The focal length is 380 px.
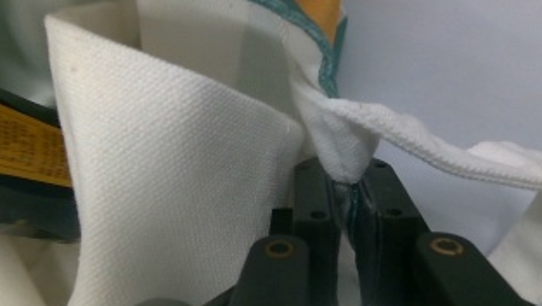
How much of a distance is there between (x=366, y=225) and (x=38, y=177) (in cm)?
11.5

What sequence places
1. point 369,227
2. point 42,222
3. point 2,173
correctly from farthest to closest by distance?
point 42,222, point 2,173, point 369,227

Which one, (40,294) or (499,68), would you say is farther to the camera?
(40,294)

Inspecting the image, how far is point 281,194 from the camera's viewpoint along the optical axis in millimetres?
98

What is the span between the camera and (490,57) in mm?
162

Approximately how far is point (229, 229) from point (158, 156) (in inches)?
0.96

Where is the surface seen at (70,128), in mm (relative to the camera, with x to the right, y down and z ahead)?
(-45, -5, 89)

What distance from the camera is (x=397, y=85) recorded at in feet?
0.57

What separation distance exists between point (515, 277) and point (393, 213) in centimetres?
6.1

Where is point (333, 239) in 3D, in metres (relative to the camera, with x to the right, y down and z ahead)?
(0.013, 0.018, 0.077)

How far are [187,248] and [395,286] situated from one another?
48 mm

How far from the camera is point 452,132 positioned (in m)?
0.16

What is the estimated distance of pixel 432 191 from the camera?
0.506 ft

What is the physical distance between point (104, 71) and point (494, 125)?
0.489 feet

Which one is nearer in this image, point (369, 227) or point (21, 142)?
point (369, 227)

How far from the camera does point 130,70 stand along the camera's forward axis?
83 mm

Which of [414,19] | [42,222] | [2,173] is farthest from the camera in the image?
[414,19]

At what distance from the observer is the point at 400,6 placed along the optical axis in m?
0.18

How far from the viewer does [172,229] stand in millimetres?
88

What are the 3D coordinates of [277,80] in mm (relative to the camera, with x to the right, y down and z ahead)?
(2, -20, 105)

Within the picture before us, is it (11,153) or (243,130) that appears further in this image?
(11,153)

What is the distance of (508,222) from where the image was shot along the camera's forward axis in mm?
140
